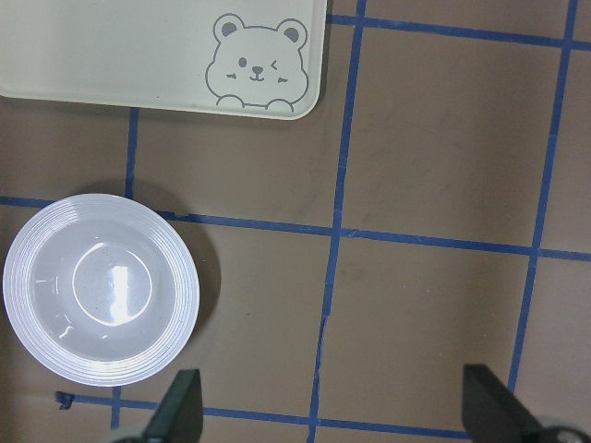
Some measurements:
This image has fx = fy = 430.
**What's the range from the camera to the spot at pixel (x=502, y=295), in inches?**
20.3 in

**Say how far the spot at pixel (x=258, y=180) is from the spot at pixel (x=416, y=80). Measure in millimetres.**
212 mm

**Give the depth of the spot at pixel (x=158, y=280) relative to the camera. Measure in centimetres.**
50.3 cm

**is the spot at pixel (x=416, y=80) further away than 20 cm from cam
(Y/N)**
Y

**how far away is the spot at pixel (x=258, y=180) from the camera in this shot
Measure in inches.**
19.7 in

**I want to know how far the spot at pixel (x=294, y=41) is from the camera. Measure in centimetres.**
48.0 cm

